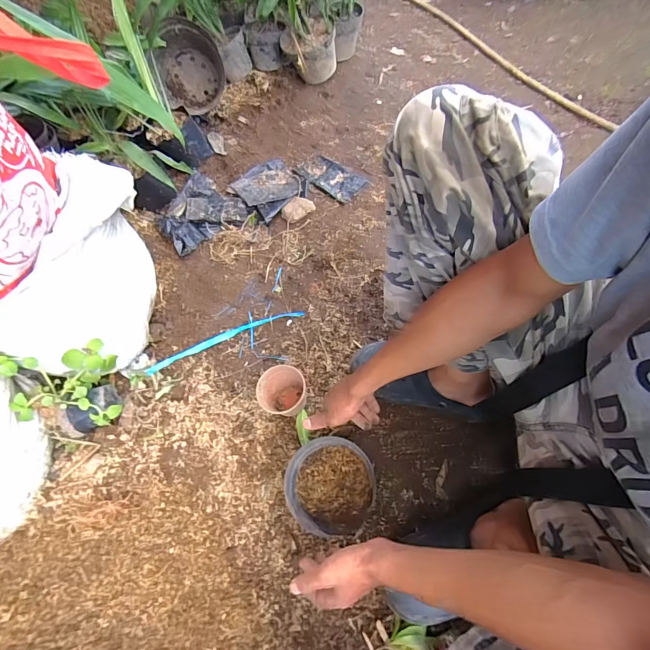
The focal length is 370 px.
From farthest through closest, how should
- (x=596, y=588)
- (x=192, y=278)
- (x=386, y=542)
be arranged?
1. (x=192, y=278)
2. (x=386, y=542)
3. (x=596, y=588)

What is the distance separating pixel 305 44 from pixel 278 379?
1050 millimetres

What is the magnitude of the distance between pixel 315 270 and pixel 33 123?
32.14 inches

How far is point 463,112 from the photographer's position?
368mm

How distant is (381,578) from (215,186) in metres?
1.006

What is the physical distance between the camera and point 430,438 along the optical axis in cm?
68.2

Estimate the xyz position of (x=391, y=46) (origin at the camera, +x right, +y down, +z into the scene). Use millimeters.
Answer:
(246, -1038, 1368)

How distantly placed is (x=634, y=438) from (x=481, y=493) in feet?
1.312

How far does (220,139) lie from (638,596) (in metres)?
1.304

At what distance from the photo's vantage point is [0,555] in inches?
26.28

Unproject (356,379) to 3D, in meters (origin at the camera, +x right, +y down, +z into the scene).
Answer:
(0.045, 0.077, 0.520)

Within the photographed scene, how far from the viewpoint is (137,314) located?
0.850 meters

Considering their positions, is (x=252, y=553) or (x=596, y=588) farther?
(x=252, y=553)

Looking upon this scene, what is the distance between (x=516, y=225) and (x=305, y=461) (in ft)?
1.591

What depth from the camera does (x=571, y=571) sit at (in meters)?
0.311

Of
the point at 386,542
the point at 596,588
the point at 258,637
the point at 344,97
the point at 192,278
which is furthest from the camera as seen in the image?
the point at 344,97

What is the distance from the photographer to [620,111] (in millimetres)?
1077

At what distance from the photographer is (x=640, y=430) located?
0.892 feet

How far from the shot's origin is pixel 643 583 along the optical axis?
0.910 ft

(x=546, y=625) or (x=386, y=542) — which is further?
(x=386, y=542)

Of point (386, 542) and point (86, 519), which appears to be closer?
point (386, 542)

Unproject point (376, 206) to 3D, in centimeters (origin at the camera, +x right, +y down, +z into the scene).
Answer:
(14.0, -31.9, 99.3)

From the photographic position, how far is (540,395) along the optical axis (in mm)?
410
